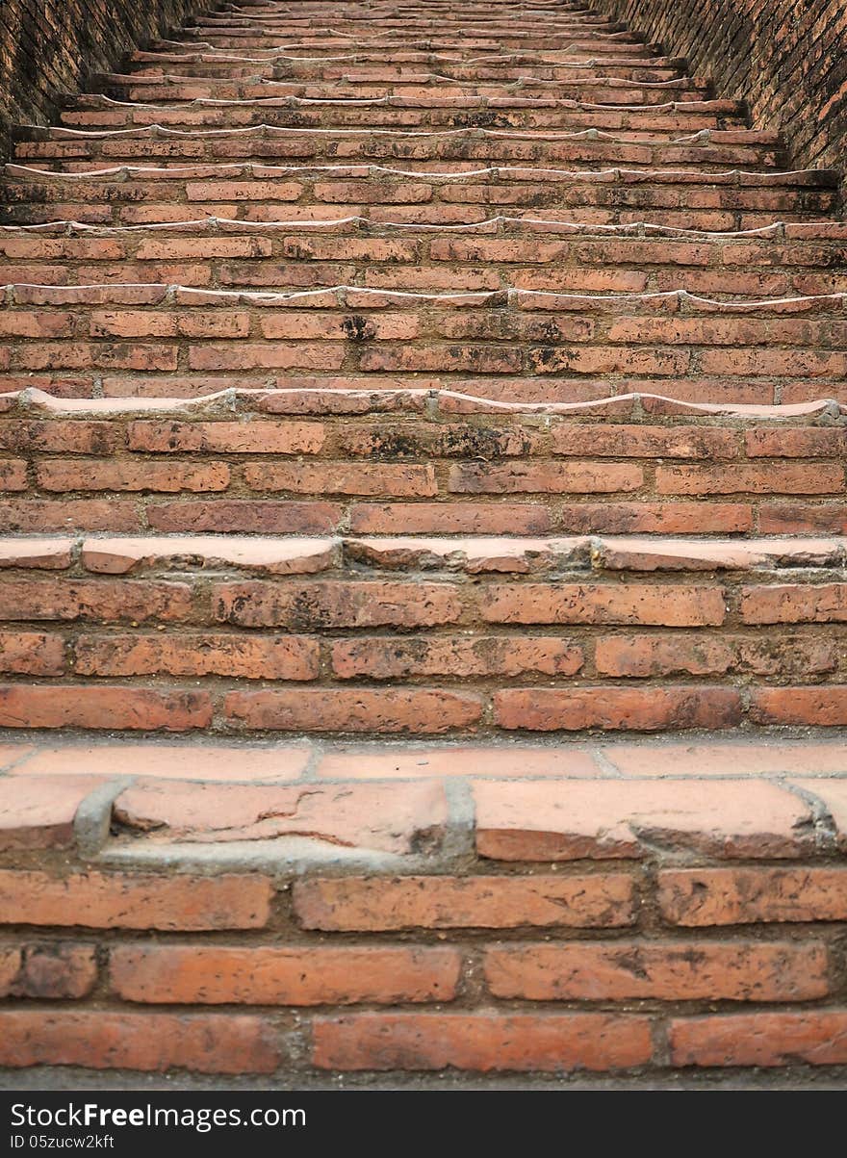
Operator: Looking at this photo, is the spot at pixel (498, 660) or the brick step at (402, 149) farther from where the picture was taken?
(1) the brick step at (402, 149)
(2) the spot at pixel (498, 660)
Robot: 1
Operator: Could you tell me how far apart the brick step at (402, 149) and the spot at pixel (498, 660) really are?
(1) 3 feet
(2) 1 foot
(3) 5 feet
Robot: 3
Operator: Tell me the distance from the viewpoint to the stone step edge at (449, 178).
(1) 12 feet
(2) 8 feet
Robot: 2
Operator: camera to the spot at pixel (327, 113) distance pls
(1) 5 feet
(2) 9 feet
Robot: 2
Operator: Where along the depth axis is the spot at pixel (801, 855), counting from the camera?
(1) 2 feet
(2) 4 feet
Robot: 2
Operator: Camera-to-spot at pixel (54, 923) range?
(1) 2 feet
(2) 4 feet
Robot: 2
